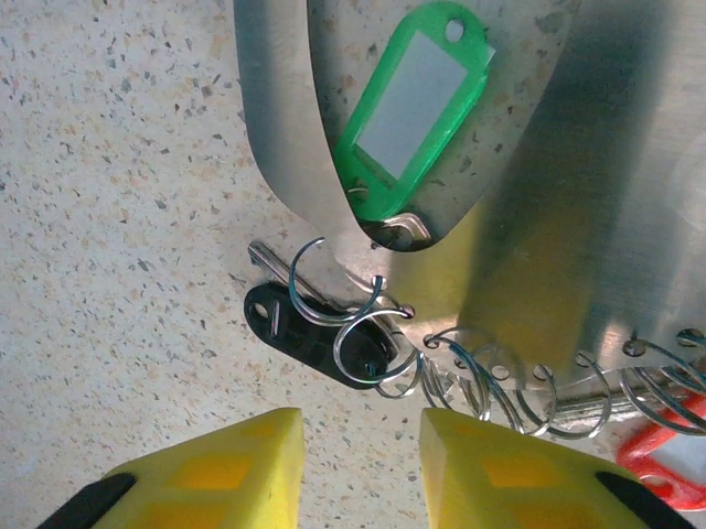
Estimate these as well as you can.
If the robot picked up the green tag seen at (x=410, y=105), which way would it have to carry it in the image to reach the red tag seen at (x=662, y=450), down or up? Down.
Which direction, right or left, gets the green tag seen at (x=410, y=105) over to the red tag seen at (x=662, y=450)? Right.
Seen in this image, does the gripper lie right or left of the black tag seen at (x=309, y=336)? Right.
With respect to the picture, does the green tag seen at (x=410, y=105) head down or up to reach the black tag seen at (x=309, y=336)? Down.
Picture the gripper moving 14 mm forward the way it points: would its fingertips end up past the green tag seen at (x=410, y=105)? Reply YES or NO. NO.
